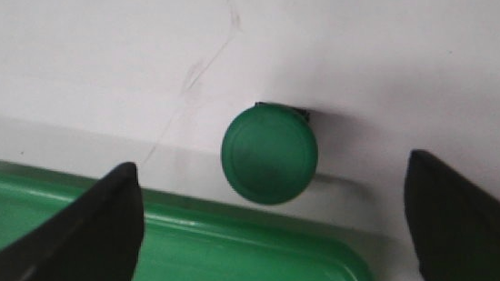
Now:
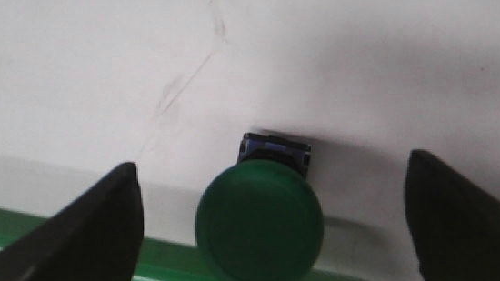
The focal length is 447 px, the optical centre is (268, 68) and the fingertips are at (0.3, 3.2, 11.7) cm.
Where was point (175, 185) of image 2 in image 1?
[198, 150]
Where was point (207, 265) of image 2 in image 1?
[230, 180]
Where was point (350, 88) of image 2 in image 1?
[343, 69]
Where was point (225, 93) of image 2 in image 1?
[239, 72]
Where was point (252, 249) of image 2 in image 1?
[263, 169]
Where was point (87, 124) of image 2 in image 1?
[125, 99]
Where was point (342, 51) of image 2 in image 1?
[336, 38]
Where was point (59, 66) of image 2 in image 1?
[101, 53]
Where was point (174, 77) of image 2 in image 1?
[197, 60]
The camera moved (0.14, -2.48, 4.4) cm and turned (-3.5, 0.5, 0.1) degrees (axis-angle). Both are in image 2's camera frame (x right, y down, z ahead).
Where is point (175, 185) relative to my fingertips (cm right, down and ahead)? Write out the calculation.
Match in image 1: (198, 150)
Lens distortion: small
Corrected for the turn = (198, 150) rotated by (3.5, -0.5, -0.1) degrees = (195, 122)
Shift in y = 122 - 185 = -63 px
Pixels from centre = 122 - 68 = 54 px
Depth = (focal length * move down - pixels from centre * move ahead) / shift = (447 * (-2.48) - 54 * 4.4) / (-63) = (-1108.56 - 237.6) / (-63) = -1346.16 / (-63) = 21.4 cm
Right of the camera = (x - centre x) * depth / focal length = (175 - 268) * 21.4 / 447 = -4.5 cm
Down from the camera = (y - centre y) * depth / focal length = (185 - 68) * 21.4 / 447 = 5.6 cm
From the fingertips = (right, down, depth) - fingertips = (-4.5, 5.6, 21.4) - (0.3, 3.2, 11.7) = (-4.8, 2.4, 9.7) cm
Between the fingers? no
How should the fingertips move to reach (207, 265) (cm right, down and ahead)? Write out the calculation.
Match in image 1: (230, 180)
Lens distortion: small
Corrected for the turn = (230, 180) rotated by (3.5, -0.5, -0.1) degrees = (227, 152)
Shift in y = 152 - 265 = -113 px
Pixels from centre = 152 - 68 = 84 px
Depth = (focal length * move down - pixels from centre * move ahead) / shift = (447 * (-2.48) - 84 * 4.4) / (-113) = (-1108.56 - 369.6) / (-113) = -1478.16 / (-113) = 13.1 cm
Right of the camera = (x - centre x) * depth / focal length = (207 - 268) * 13.1 / 447 = -1.8 cm
Down from the camera = (y - centre y) * depth / focal length = (265 - 68) * 13.1 / 447 = 5.8 cm
From the fingertips = (right, down, depth) - fingertips = (-1.8, 5.8, 13.1) - (0.3, 3.2, 11.7) = (-2.1, 2.6, 1.4) cm
Between the fingers? no
